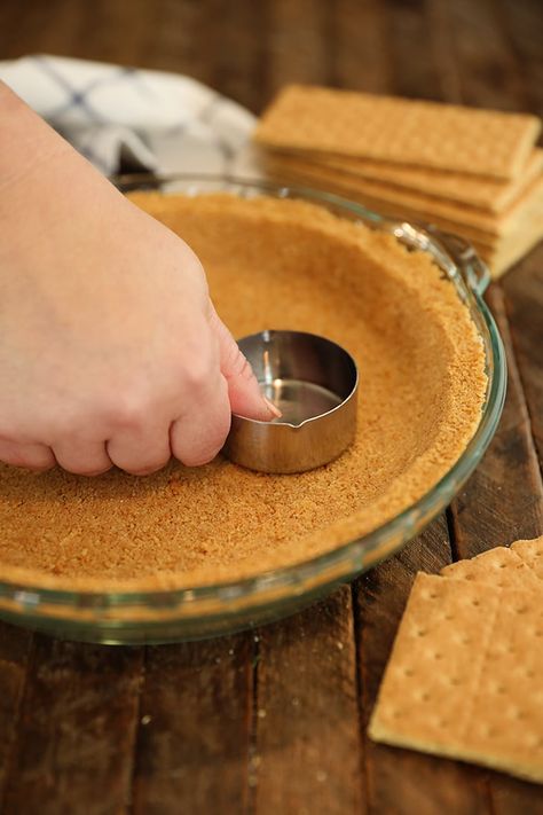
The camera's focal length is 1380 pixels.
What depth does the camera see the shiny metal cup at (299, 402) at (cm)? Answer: In camera coordinates, the shiny metal cup at (299, 402) has a depth of 63.5 cm.
